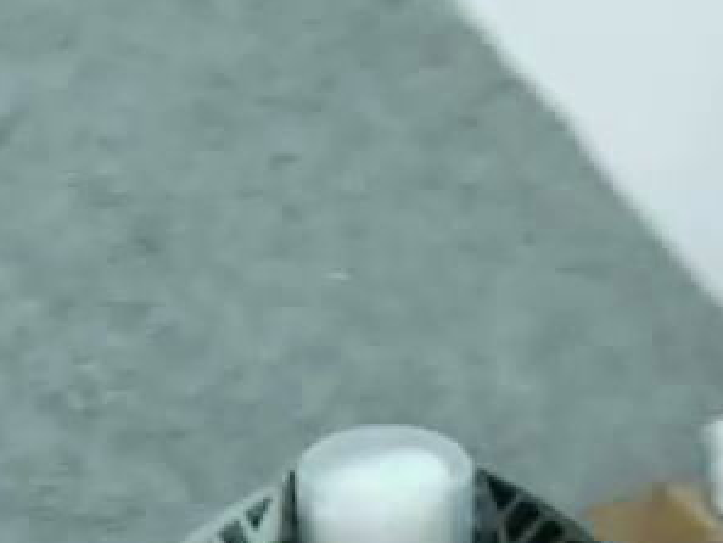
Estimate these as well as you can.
- which farther the spot at pixel x=105, y=42 vs the spot at pixel x=607, y=186: the spot at pixel x=607, y=186
- more distant: the spot at pixel x=181, y=524 or the spot at pixel x=509, y=434: the spot at pixel x=509, y=434
- distance camera to the spot at pixel x=3, y=210: 373 millimeters
- the spot at pixel x=244, y=198 distance from viewpoint: 415 millimeters
- straight-line distance the spot at pixel x=607, y=186 to the spot at pixel x=3, y=210: 261 millimeters
- the spot at pixel x=575, y=303 ↔ the spot at pixel x=244, y=198 distance: 148 millimeters
